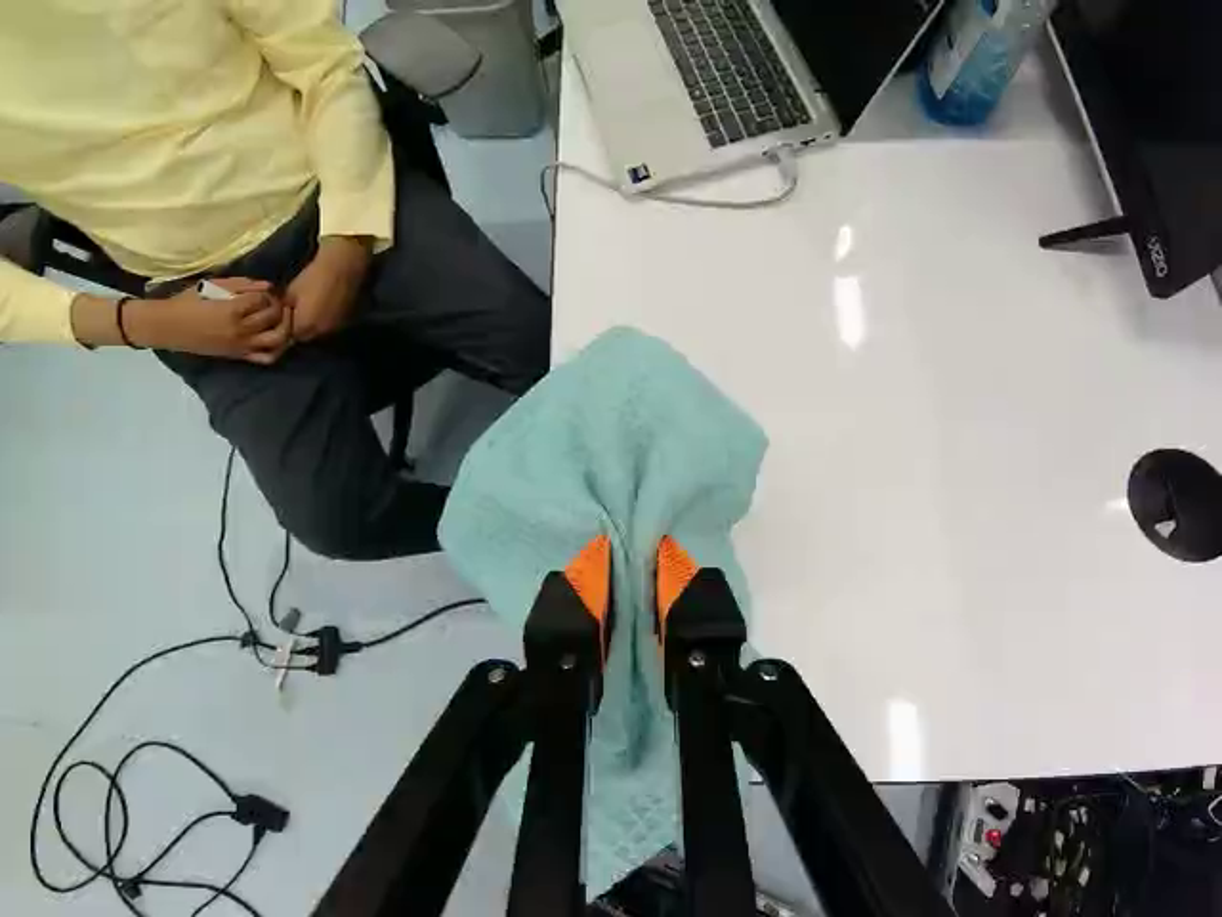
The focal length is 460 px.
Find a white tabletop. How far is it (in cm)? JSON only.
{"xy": [898, 554], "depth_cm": 34.3}
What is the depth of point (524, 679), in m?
0.126
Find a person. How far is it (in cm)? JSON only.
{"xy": [212, 247], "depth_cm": 58.7}
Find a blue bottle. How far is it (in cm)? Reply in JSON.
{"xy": [974, 63], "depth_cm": 38.9}
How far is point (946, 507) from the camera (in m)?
0.350
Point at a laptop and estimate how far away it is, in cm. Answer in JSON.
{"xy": [718, 86], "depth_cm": 45.2}
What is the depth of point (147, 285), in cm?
62.9
